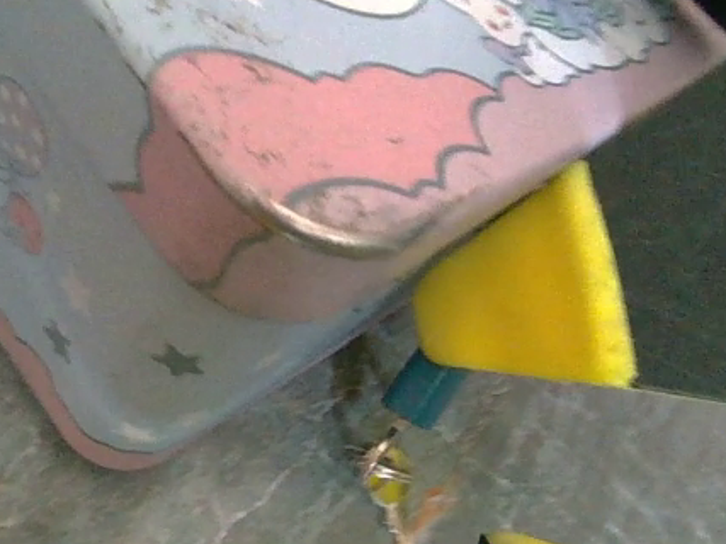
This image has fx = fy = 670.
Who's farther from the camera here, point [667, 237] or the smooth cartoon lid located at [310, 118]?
point [667, 237]
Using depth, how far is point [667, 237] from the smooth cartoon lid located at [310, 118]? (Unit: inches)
2in
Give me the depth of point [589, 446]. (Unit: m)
0.18m
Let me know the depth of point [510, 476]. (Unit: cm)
16cm
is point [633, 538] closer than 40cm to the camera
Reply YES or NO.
YES
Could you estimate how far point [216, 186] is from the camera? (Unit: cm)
6cm
